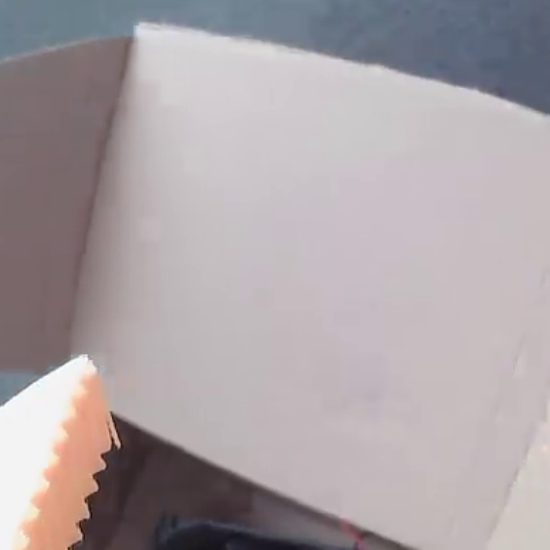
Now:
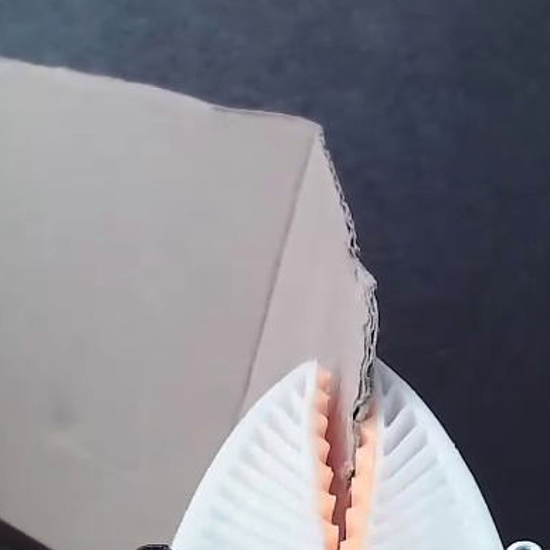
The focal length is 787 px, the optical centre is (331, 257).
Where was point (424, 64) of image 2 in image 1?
out of view
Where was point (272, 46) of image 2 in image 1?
[475, 42]
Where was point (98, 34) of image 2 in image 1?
[293, 19]
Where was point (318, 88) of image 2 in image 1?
[523, 86]
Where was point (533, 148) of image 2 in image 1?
out of view
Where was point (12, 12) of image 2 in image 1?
out of view
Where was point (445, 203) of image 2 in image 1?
out of view
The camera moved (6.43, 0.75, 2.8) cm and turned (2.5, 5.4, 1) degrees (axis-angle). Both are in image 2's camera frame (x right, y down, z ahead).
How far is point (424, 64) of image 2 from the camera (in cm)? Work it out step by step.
In image 1: out of view, so can't triangulate
Depth ≈ 35.1 cm
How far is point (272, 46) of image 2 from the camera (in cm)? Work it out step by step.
In image 1: (475, 42)
Lens distortion: too large to triangulate
Depth ≈ 37.1 cm
